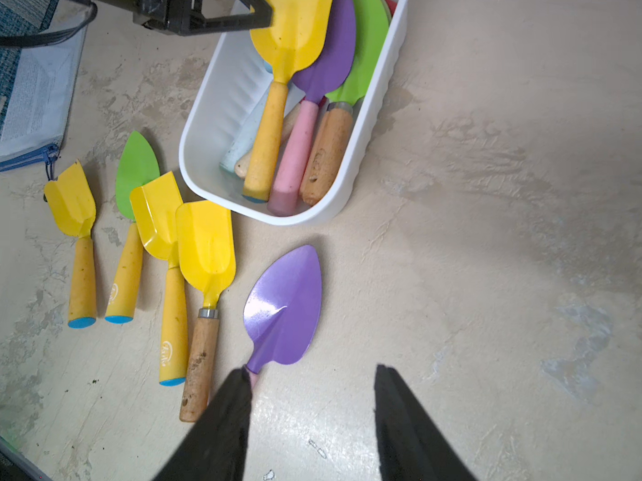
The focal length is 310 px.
Suppose two copies of the wooden handle at x=202, y=360 slid sideways at the same speed in opposite directions. Which way, left or right, is the one that exits the photo first going?
left
Suppose the purple shovel at x=283, y=304 is centered in the frame; which way should the camera turn to center the yellow floor shovel at x=68, y=194 instead, right or left?
left
Suppose the yellow floor shovel at x=68, y=194 stays put and the purple shovel at x=283, y=304 gets nudged toward it. Seen from the camera, does the purple shovel at x=283, y=304 slide left or right?
left
